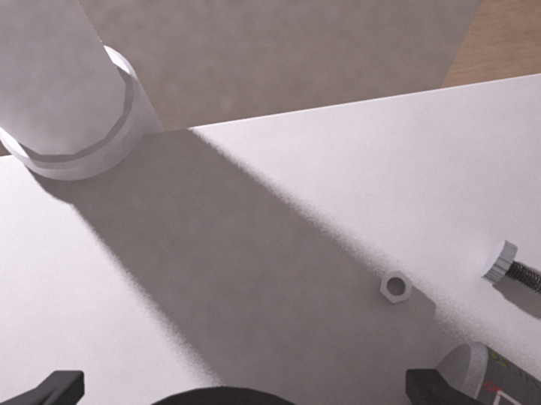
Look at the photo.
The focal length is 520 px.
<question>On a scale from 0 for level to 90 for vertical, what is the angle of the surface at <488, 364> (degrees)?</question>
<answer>46</answer>
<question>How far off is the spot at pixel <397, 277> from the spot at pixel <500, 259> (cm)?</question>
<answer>5.3</answer>
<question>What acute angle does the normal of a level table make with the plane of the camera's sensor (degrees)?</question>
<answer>70</answer>
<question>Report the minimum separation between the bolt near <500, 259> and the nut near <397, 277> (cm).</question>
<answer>3.6</answer>
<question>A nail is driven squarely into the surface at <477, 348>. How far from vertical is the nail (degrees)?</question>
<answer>72</answer>
